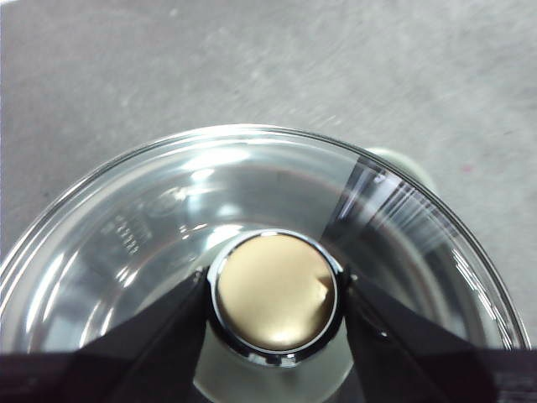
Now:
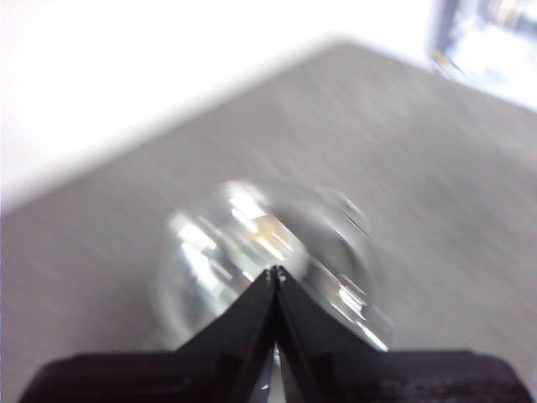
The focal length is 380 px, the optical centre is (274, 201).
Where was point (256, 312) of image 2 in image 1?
on the gripper
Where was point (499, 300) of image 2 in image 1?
out of view
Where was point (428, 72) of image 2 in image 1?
out of view
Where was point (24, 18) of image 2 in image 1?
out of view
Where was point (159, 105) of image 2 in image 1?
out of view
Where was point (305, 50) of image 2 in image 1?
out of view
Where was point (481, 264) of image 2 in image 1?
out of view
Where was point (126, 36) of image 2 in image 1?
out of view
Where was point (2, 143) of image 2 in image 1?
out of view
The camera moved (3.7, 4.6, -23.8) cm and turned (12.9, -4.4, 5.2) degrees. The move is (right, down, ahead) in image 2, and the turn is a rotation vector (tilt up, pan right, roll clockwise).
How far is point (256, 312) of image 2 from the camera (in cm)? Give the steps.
Match in image 1: it moves with the camera, so can't triangulate
Estimated depth ≈ 9.6 cm
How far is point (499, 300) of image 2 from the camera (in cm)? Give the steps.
Match in image 1: out of view, so can't triangulate
Estimated depth ≈ 51.8 cm
